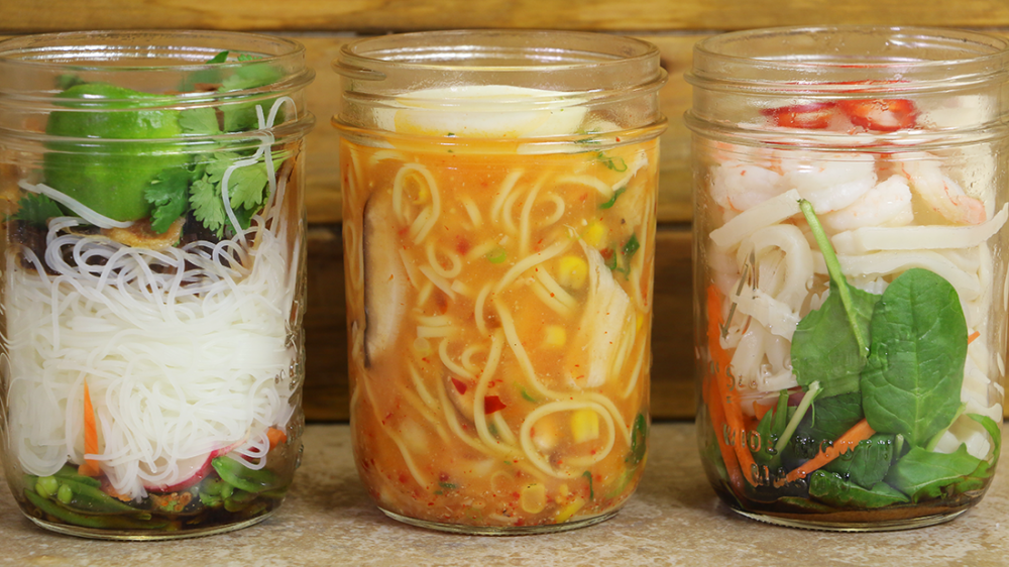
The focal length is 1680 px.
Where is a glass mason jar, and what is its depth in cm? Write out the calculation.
Position in the image: (498, 273)
Endpoints: (498, 31), (498, 532)
Span in pixels = 532 − 31 = 501 px
Actual span ≈ 12.5 cm
Depth = focal length × actual span / span in pixels = 1680 × 12.5 / 501 = 41.9 cm
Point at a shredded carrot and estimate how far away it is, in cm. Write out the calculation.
Position in the image: (723, 388)
Endpoints: (707, 288), (750, 483)
Span in pixels = √((750 − 707)² + (483 − 288)²) = 200 px
Actual span ≈ 5.2 cm
Depth = focal length × actual span / span in pixels = 1680 × 5.2 / 200 = 43.7 cm
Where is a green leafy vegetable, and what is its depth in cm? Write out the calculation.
Position in the image: (831, 327)
Endpoints: (807, 202), (831, 395)
Span in pixels = √((831 − 807)² + (395 − 202)²) = 194 px
Actual span ≈ 4.8 cm
Depth = focal length × actual span / span in pixels = 1680 × 4.8 / 194 = 41.6 cm
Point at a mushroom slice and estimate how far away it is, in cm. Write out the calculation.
Position in the image: (382, 278)
Endpoints: (380, 192), (380, 355)
Span in pixels = 355 − 192 = 163 px
Actual span ≈ 4.1 cm
Depth = focal length × actual span / span in pixels = 1680 × 4.1 / 163 = 42.3 cm
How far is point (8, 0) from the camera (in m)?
0.483
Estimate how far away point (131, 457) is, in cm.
41.2
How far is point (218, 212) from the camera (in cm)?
41.0
